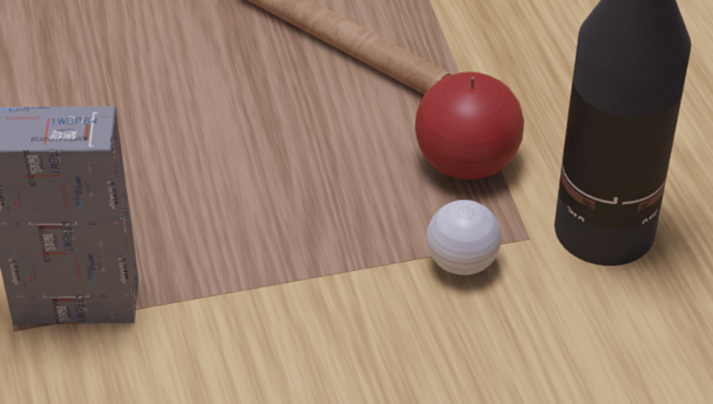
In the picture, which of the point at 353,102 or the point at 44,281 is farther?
the point at 353,102

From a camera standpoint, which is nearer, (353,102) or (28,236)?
(28,236)

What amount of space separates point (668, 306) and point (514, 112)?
0.606 ft

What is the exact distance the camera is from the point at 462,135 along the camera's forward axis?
4.145 feet

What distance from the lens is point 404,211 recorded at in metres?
1.293

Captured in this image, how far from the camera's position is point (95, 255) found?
1163mm

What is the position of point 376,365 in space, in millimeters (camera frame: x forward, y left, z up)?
(1192, -14, -114)

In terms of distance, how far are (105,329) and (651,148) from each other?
404 mm

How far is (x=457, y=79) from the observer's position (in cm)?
128.5

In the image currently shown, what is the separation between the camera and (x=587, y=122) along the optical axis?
3.836ft

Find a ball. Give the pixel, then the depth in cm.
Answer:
[463,237], 121.1 cm

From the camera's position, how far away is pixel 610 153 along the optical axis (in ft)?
3.855

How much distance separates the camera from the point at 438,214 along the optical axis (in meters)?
1.229

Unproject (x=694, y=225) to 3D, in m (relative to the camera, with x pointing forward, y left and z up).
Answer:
(1.285, -0.254, -0.018)

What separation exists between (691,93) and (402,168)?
0.253 meters

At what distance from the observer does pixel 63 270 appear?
117.4 cm

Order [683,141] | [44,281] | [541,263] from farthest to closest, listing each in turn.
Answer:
[683,141]
[541,263]
[44,281]

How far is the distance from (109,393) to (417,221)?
27.0cm
